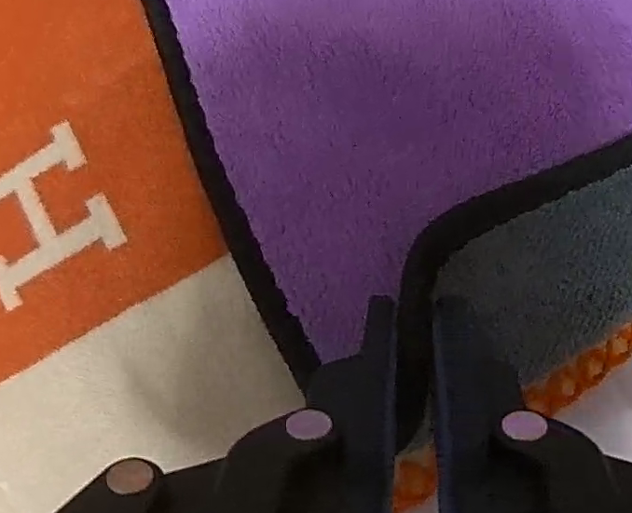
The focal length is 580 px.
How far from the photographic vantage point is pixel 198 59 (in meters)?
0.158

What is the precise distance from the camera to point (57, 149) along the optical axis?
161 millimetres

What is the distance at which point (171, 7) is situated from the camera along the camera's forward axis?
16.3 cm

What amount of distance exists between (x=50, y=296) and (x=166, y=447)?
53 millimetres

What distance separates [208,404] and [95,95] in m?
0.097

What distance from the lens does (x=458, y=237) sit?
0.133 meters

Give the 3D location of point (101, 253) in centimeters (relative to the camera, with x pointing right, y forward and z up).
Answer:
(-6.0, 15.4, -0.1)

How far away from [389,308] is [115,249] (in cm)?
8.1

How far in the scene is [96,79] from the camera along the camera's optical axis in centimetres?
16.5

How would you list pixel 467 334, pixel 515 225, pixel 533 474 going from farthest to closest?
1. pixel 515 225
2. pixel 467 334
3. pixel 533 474

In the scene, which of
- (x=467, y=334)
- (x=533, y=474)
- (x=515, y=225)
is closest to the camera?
(x=533, y=474)

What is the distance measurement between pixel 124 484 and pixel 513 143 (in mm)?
124

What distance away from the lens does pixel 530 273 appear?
0.125 metres

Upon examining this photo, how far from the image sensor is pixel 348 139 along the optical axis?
0.488ft

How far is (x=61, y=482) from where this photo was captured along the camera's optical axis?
142 millimetres

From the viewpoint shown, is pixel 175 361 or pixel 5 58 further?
pixel 5 58

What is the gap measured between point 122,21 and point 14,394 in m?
0.120

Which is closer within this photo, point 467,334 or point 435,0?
point 467,334

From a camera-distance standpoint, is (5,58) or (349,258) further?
(5,58)

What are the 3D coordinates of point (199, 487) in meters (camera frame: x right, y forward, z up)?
(-0.018, 0.079, -0.034)

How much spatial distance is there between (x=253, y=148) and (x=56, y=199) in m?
0.063

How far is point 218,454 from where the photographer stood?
0.140 metres

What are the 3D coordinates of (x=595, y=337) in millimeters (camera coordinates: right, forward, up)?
(67, 128, -22)
